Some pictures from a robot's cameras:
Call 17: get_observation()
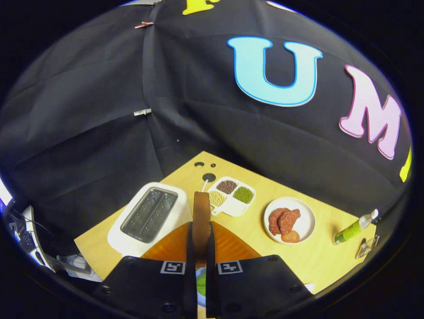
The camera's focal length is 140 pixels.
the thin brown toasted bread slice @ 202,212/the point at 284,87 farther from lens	The point at 284,87.
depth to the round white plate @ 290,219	38.3 centimetres.
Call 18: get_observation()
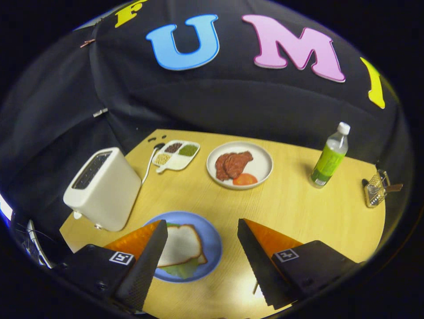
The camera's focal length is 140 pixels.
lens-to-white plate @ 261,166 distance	44.0 centimetres.
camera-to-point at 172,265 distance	20.5 centimetres.
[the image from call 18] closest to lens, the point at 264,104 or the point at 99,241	The point at 99,241.
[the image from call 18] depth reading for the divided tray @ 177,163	47.9 centimetres.
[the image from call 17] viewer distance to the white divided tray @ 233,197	48.4 centimetres.
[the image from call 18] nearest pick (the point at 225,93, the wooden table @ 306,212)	The wooden table @ 306,212.
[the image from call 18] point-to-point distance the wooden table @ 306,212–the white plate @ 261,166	21.4 centimetres.
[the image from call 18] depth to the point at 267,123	54.1 centimetres.
